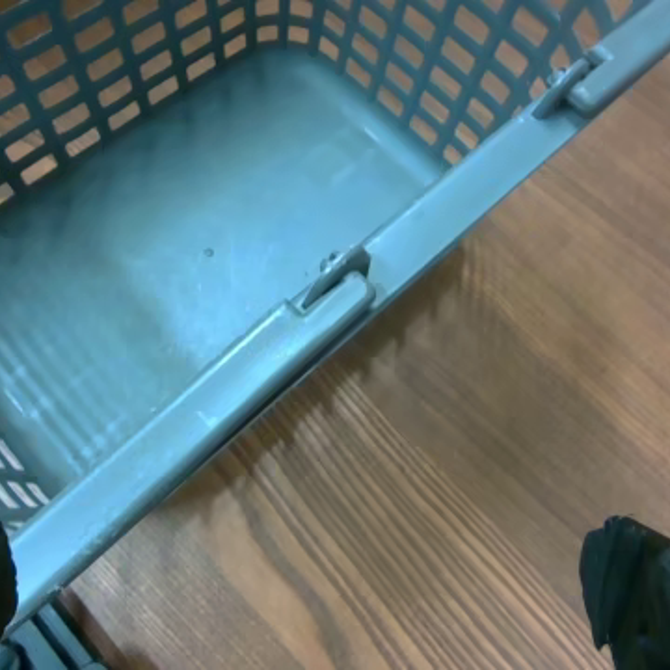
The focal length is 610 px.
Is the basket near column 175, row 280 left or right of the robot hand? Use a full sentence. Horizontally, the basket near column 175, row 280 is offset from the gripper to the left.
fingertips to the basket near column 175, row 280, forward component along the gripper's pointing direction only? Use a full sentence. The along-axis distance from the fingertips to the basket near column 175, row 280 works out to 35.0 cm.
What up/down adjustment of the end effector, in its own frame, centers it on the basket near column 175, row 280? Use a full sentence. In the gripper's own frame, the vertical correction needed to align with the basket near column 175, row 280 is 8.7 cm down.
